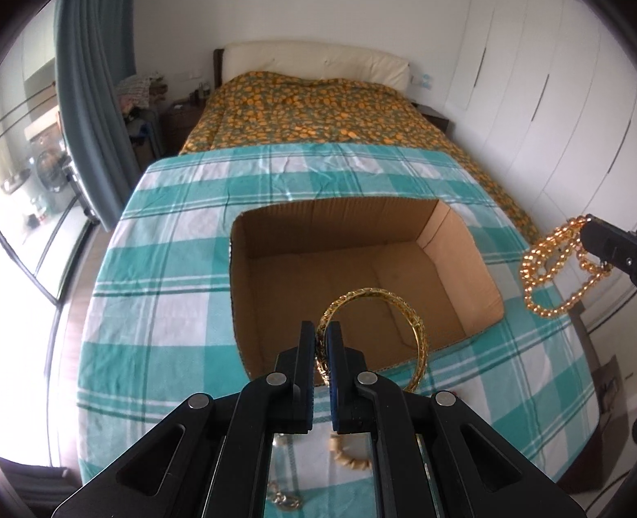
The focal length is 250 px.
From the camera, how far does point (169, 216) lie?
39.6 centimetres

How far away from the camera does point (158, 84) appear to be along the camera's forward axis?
1.43 meters

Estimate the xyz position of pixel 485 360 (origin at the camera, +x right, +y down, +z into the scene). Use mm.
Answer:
(237, 141, 278)

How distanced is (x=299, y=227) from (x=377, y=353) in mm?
183

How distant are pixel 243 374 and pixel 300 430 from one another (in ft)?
0.70

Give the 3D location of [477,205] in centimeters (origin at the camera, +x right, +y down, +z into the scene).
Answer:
(38.2, -13.0, 51.0)

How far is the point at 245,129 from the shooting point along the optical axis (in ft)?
4.28

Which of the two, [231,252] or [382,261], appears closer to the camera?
[231,252]

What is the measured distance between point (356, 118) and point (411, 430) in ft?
5.97

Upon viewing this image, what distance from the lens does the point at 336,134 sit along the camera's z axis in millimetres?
1318

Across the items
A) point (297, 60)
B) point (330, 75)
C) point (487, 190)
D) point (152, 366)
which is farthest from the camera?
point (330, 75)

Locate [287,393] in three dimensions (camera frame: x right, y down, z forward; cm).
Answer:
(-1.0, 4.5, 7.6)

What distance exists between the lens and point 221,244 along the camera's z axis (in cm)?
36.5

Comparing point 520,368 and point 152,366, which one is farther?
point 520,368

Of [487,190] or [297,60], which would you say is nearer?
[487,190]

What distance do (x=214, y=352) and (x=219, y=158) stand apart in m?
0.46

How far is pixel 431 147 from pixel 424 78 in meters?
1.39

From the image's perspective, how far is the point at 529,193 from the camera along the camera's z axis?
1468 millimetres

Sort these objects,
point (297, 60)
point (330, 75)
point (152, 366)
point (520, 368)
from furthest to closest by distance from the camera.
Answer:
point (330, 75)
point (297, 60)
point (520, 368)
point (152, 366)

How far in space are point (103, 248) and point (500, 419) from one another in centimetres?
197.7

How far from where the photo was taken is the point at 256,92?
1517 mm

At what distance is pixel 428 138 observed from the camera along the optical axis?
1.47 meters

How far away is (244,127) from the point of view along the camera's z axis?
1318mm
